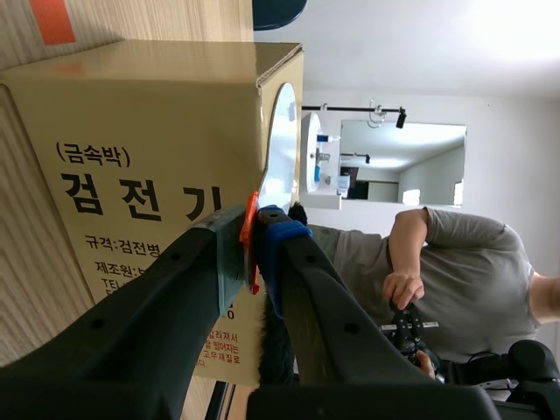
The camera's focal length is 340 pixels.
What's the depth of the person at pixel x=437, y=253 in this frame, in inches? 35.4 inches
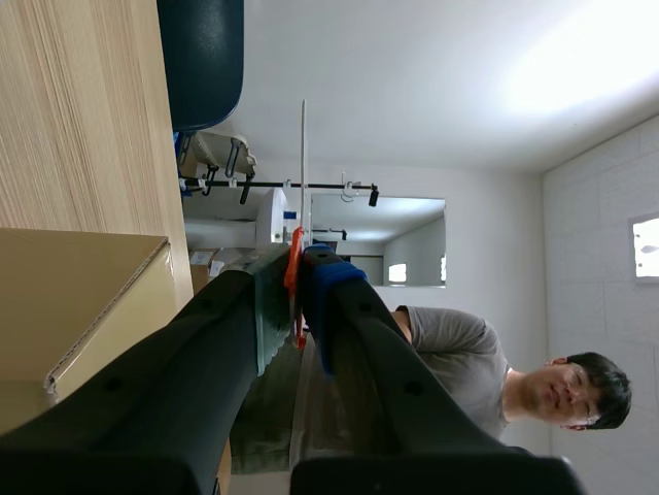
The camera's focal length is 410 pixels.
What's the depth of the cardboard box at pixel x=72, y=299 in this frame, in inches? 5.7 inches
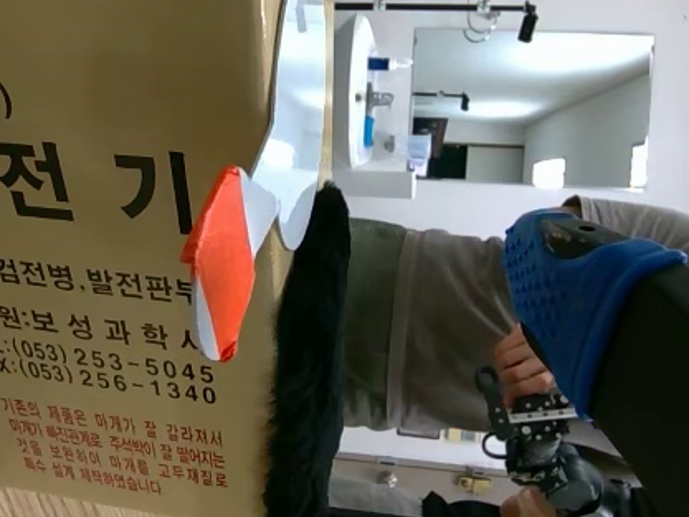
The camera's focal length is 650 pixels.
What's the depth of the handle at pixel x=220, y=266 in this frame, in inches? 3.8 inches
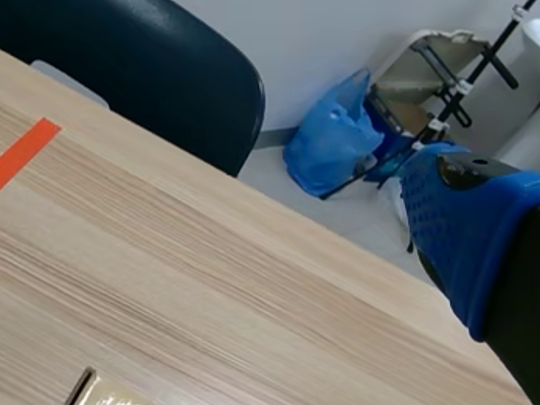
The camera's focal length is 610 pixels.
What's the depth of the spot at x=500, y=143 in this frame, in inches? 90.8 inches
